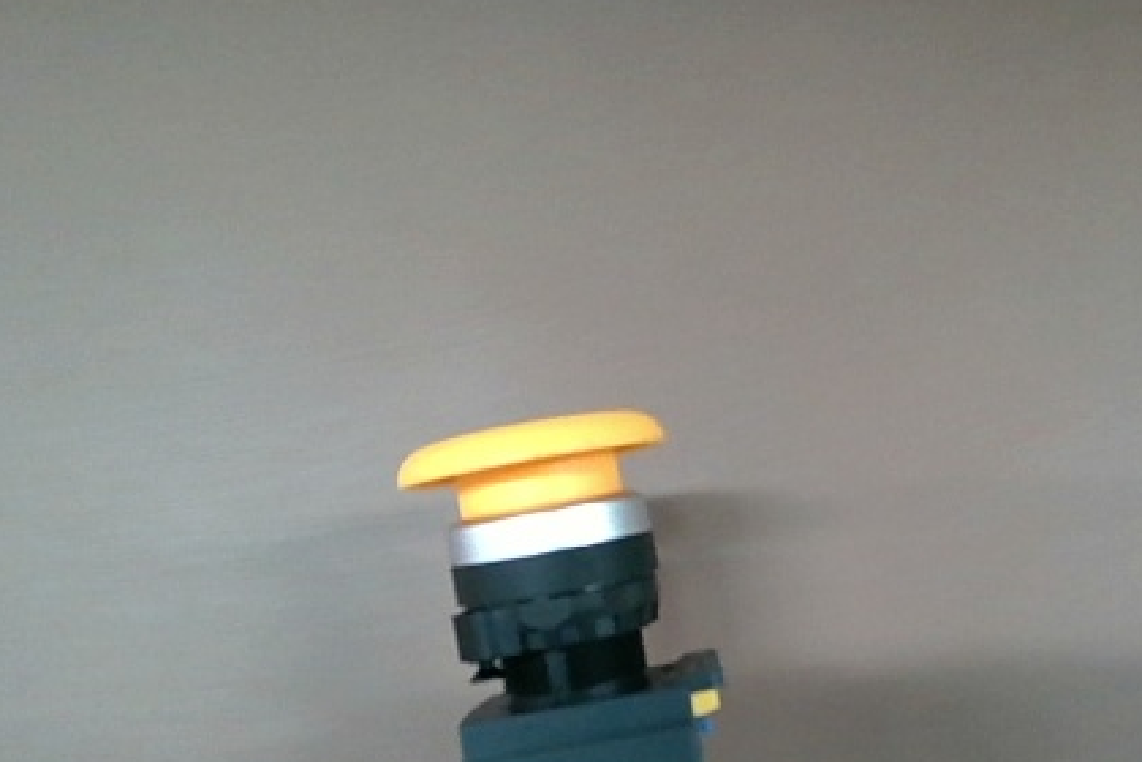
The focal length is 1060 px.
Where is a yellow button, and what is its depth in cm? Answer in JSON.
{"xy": [550, 464], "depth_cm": 14.3}
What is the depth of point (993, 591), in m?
0.218
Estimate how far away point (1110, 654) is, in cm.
21.8
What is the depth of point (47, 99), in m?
0.222
